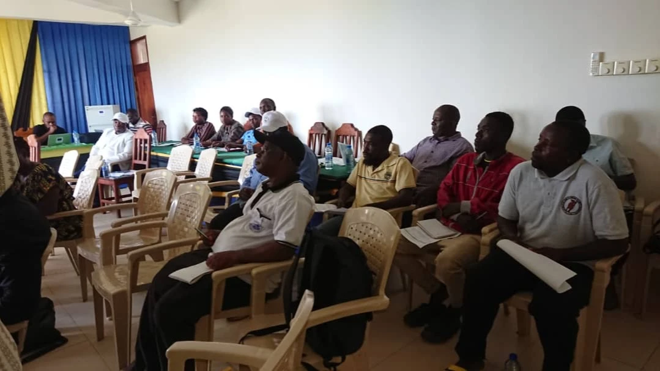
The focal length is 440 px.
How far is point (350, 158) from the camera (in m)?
3.63
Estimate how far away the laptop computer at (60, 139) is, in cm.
580.9
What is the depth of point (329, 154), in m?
3.84
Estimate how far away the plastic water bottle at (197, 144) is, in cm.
521.3
